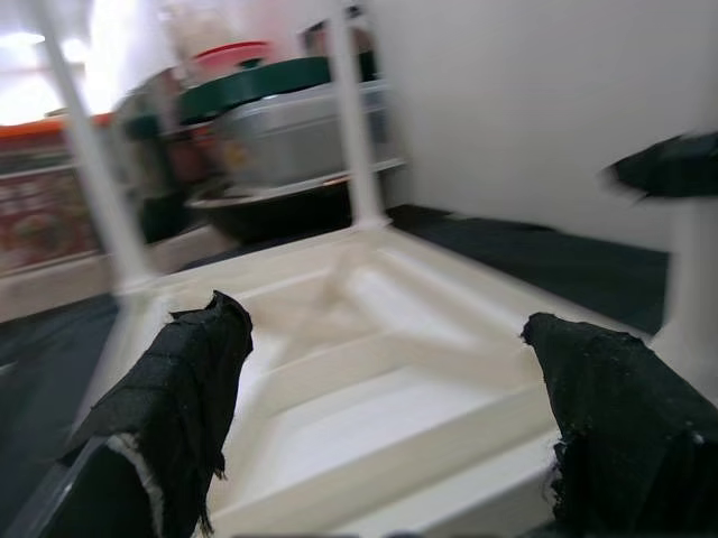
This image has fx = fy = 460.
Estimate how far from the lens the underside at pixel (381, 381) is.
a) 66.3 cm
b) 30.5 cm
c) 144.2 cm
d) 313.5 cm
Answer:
b)
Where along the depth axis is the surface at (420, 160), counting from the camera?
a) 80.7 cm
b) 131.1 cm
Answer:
a)
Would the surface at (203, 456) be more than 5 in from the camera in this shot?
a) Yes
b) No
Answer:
b)
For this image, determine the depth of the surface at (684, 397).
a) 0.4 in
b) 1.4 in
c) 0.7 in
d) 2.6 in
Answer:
d)
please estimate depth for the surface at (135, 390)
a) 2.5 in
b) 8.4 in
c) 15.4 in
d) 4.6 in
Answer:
a)
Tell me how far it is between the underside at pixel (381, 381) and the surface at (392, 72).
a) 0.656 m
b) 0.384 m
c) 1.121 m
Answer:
a)
